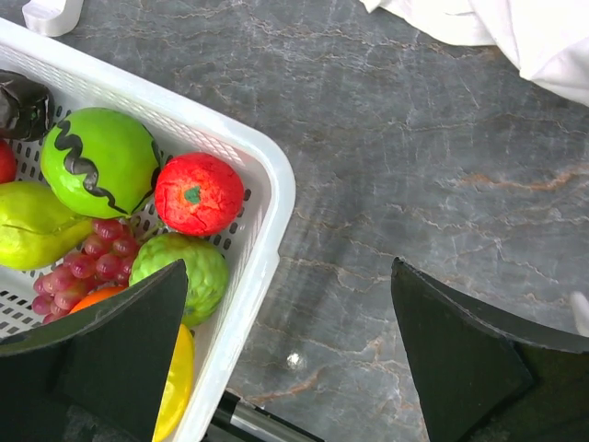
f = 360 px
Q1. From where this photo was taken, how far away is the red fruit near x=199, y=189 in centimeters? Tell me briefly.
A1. Its depth is about 24.7 centimetres.

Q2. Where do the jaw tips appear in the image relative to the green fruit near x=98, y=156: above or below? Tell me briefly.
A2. The jaw tips appear below the green fruit near x=98, y=156 in the image.

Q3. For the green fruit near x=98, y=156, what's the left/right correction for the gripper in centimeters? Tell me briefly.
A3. About 12.7 centimetres to the left, I think.

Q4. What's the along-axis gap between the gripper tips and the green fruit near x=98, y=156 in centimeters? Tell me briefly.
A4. 10.9 centimetres ahead.

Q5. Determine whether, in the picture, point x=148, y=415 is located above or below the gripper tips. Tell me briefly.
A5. Point x=148, y=415 appears below the gripper tips in the picture.

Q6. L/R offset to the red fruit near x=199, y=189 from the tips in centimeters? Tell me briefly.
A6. 6.2 centimetres to the left or so.

